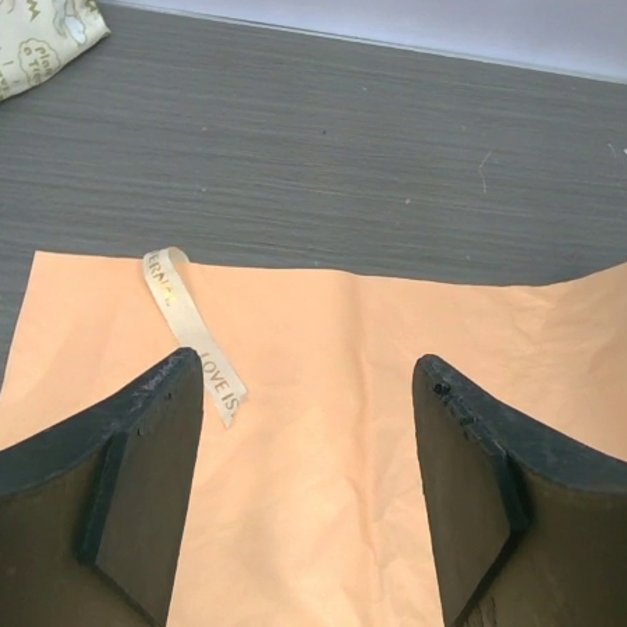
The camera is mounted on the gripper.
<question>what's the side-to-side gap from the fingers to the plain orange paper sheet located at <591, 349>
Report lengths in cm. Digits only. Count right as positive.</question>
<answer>22.7</answer>
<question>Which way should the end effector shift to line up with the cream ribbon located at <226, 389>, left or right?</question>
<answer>left</answer>
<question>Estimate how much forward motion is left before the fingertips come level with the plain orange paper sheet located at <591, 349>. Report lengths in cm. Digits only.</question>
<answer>19.8</answer>
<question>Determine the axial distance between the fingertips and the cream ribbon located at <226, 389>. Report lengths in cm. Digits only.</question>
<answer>14.9</answer>
